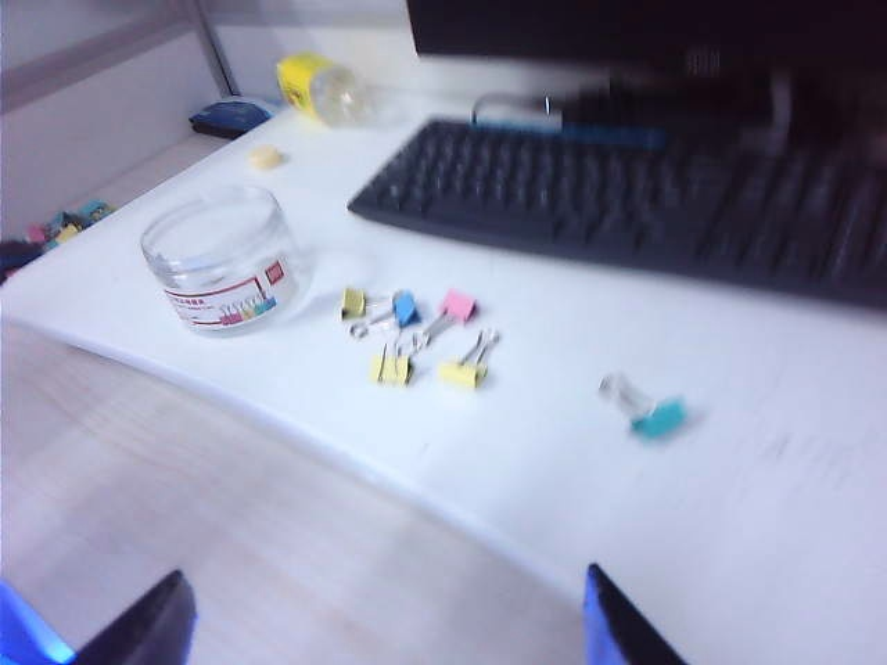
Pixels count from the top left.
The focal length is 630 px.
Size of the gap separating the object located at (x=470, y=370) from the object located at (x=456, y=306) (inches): 0.6 inches
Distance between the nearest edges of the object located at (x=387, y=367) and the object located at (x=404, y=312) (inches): 0.8 inches
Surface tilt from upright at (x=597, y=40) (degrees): 1°
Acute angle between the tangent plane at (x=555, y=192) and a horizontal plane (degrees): 7°
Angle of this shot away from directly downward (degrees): 50°
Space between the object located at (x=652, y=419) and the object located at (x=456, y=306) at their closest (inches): 4.0 inches
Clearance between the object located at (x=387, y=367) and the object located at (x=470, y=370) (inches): 0.7 inches
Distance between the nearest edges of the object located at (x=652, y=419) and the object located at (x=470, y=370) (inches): 2.6 inches
